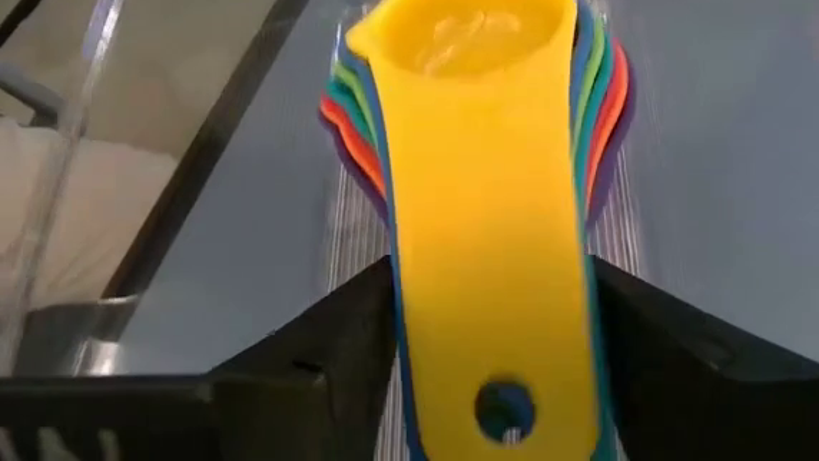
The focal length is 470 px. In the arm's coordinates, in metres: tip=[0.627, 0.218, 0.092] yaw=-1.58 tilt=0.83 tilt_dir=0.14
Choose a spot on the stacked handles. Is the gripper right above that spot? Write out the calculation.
Stacked handles: at (494, 275)
Where the gripper would land: (500, 283)
Offset right in the image ≈ 0.000 m
Offset up in the image ≈ -0.006 m
Image right, in the arm's axes = (cos(yaw), sin(yaw)) = (cos(-1.58), sin(-1.58)) = (-0.009, -1.000)
Image up, in the arm's axes = (-sin(yaw), cos(yaw)) = (1.000, -0.009)
Move = offset right × image right + offset up × image up = 0.000 × (-0.009, -1.000) + (-0.006) × (1.000, -0.009) = (-0.006, 0.000) m
Goal = tip + move = (0.627, 0.218) + (-0.006, 0.000) = (0.621, 0.218) m
Distance to move = √((-0.006)² + 0.000²) = 0.006 m
Lined up (within 0.02 m)? 0.006 < 0.02, so yes
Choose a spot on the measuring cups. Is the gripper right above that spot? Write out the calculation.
Measuring cups: at (473, 46)
Where the gripper would land: (500, 283)
Offset right in the image ≈ -0.002 m
Offset up in the image ≈ 0.044 m
Image right, in the arm's axes = (cos(yaw), sin(yaw)) = (cos(-1.58), sin(-1.58)) = (-0.009, -1.000)
Image up, in the arm's axes = (-sin(yaw), cos(yaw)) = (1.000, -0.009)
Move = offset right × image right + offset up × image up = -0.002 × (-0.009, -1.000) + 0.044 × (1.000, -0.009) = (0.044, 0.002) m
Goal = tip + move = (0.627, 0.218) + (0.044, 0.002) = (0.671, 0.220) m
Distance to move = √(0.044² + 0.002²) = 0.044 m
Lined up (within 0.02 m)? 0.044 ≥ 0.02, so no
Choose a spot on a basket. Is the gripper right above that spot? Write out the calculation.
Basket: at (294, 182)
Where the gripper would land: (500, 283)
Offset right in the image ≈ -0.089 m
Offset up in the image ≈ 0.064 m
Image right, in the arm's axes = (cos(yaw), sin(yaw)) = (cos(-1.58), sin(-1.58)) = (-0.009, -1.000)
Image up, in the arm's axes = (-sin(yaw), cos(yaw)) = (1.000, -0.009)
Move = offset right × image right + offset up × image up = -0.089 × (-0.009, -1.000) + 0.064 × (1.000, -0.009) = (0.065, 0.088) m
Goal = tip + move = (0.627, 0.218) + (0.065, 0.088) = (0.692, 0.306) m
Distance to move = √(0.065² + 0.088²) = 0.109 m
Lined up (within 0.02 m)? 0.109 ≥ 0.02, so no
